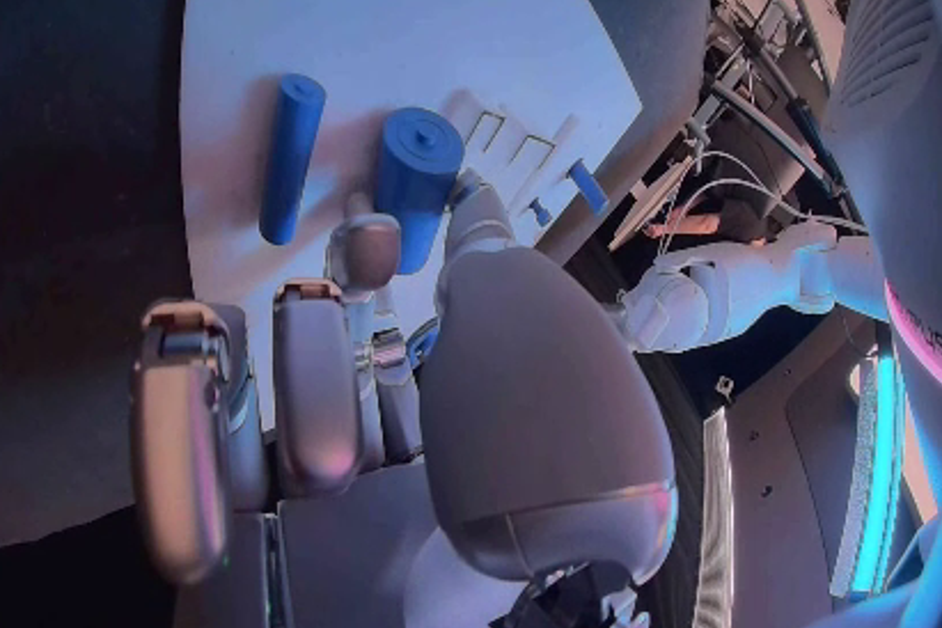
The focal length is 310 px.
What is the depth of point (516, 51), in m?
0.131
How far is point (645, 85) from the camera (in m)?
0.252
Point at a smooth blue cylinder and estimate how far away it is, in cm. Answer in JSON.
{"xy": [299, 111], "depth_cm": 7.7}
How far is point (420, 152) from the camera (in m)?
0.113
